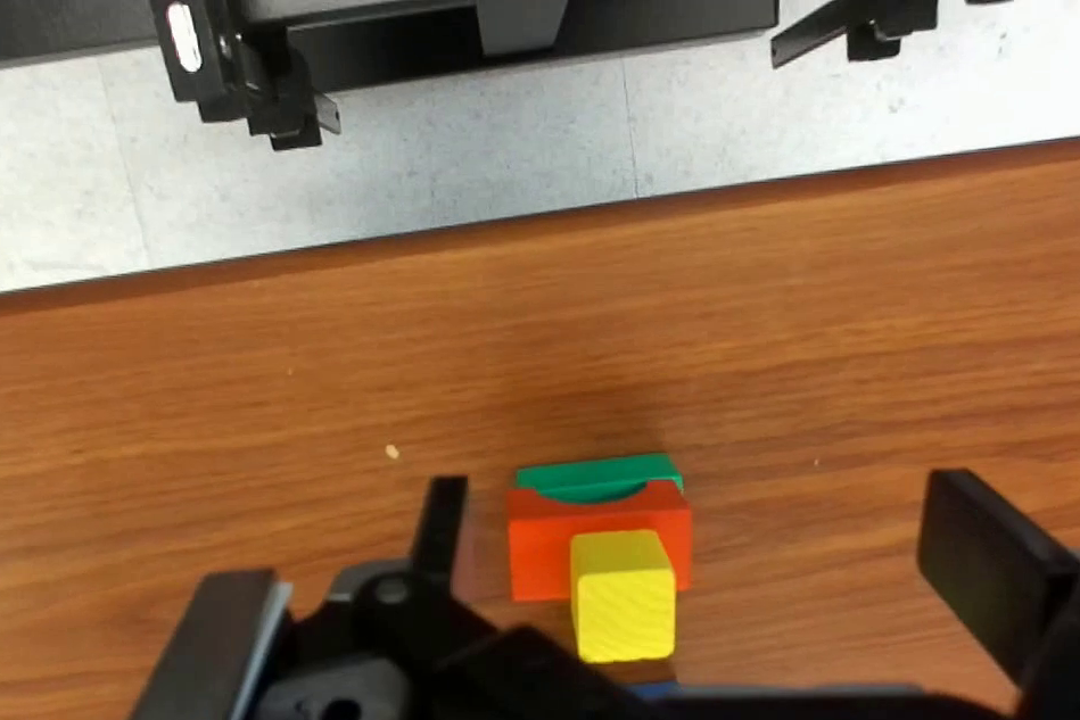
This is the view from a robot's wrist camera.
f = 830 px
Estimate the yellow block at (621, 576)'s real width, not how big it looks in the image. Round it.
3 cm

How far does the orange block at (545, 521) lie from the point of view of this shot? Round it.
27 cm

Measure how far the yellow block at (621, 576) and the orange block at (545, 521) are from each other. Round it.
4 cm

